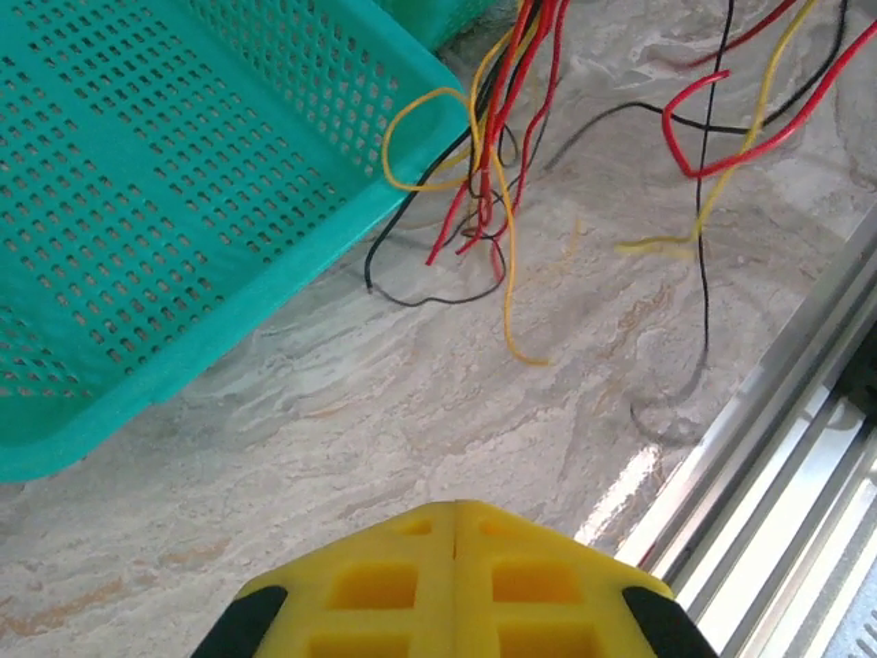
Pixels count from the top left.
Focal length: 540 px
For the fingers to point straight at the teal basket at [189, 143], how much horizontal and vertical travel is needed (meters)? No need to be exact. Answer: Left by 0.17 metres and up by 0.03 metres.
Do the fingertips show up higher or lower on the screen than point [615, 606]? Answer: Higher.
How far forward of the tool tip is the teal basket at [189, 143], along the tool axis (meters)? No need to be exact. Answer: 0.29 metres.
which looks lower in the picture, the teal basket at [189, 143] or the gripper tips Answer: The gripper tips.
